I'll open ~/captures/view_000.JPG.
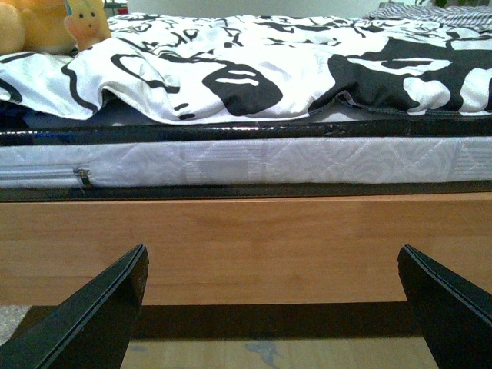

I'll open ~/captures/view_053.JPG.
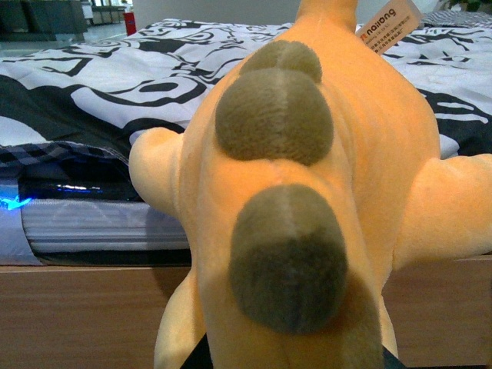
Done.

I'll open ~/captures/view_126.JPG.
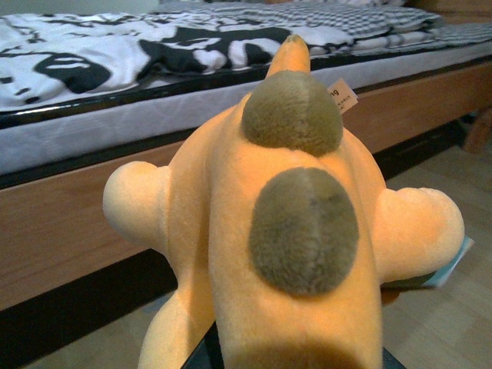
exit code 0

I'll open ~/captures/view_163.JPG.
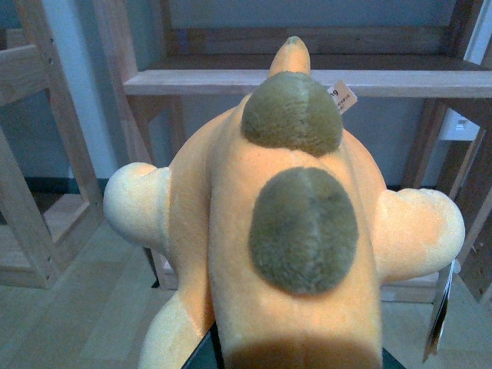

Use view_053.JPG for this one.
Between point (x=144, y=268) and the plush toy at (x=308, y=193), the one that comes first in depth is the plush toy at (x=308, y=193).
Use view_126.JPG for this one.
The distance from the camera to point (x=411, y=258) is 12 cm.
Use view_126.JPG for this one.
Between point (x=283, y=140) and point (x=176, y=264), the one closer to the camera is point (x=283, y=140).
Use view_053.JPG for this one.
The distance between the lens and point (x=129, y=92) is 26 cm.
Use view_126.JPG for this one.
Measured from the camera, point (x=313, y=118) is 6 cm away.
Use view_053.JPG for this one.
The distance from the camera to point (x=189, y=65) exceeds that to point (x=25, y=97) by 17 cm.
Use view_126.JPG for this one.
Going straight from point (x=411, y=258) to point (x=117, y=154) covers 32 cm.
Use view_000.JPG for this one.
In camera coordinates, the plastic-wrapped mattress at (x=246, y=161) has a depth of 31 cm.
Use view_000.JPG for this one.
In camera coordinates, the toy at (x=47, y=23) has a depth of 34 cm.
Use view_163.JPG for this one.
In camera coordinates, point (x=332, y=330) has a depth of 6 cm.
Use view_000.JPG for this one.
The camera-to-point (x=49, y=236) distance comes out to 34 cm.
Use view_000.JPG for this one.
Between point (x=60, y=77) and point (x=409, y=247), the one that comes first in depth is point (x=409, y=247).
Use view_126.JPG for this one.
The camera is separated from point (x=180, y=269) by 12 cm.
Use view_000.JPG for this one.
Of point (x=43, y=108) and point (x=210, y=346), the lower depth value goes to point (x=43, y=108).
